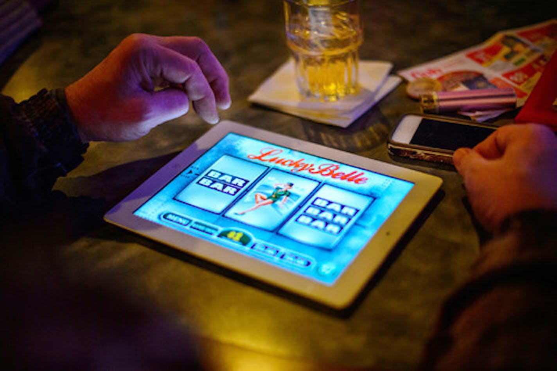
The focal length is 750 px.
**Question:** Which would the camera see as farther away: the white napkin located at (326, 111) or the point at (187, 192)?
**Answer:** white napkin located at (326, 111)

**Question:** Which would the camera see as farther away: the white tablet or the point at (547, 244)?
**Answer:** white tablet

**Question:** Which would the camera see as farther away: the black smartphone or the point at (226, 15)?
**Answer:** point at (226, 15)

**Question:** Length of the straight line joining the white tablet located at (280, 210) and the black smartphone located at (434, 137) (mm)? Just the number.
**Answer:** 175

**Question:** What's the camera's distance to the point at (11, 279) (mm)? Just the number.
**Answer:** 639

